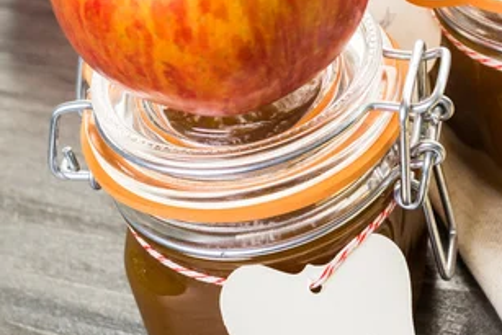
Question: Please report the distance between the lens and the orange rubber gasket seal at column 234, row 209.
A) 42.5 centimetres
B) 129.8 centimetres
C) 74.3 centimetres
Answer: A

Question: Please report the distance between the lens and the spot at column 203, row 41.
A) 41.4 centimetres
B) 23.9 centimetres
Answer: A

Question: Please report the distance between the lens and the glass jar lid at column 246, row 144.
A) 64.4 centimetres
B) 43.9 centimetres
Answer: B

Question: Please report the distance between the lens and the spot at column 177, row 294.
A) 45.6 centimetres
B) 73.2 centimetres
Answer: A

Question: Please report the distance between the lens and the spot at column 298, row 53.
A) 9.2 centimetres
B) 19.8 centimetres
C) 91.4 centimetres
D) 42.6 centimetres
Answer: D

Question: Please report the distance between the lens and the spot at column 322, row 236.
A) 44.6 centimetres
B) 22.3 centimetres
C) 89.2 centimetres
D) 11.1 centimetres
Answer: A

